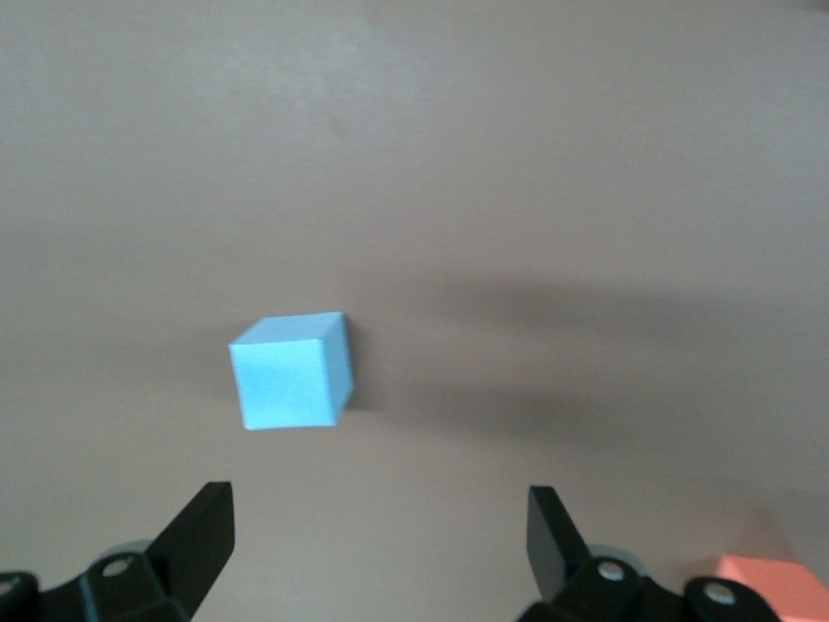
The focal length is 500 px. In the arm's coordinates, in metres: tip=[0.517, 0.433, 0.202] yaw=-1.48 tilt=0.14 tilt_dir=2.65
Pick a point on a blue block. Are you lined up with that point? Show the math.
Blue block: at (292, 371)
Where the gripper would land: (422, 329)
Gap right in the image ≈ -0.076 m
Gap up in the image ≈ -0.011 m
Image right, in the arm's axes = (cos(yaw), sin(yaw)) = (cos(-1.48), sin(-1.48)) = (0.091, -0.996)
Image up, in the arm's axes = (-sin(yaw), cos(yaw)) = (0.996, 0.091)
Move = gap right · image right + gap up · image up = -0.076 · (0.091, -0.996) + (-0.011) · (0.996, 0.091) = (-0.018, 0.075) m
Goal = tip + move = (0.517, 0.433) + (-0.018, 0.075) = (0.499, 0.508) m
Length of the move = √((-0.018)² + 0.075²) = 0.077 m
Lined up (within 0.02 m)? 0.077 ≥ 0.02, so no
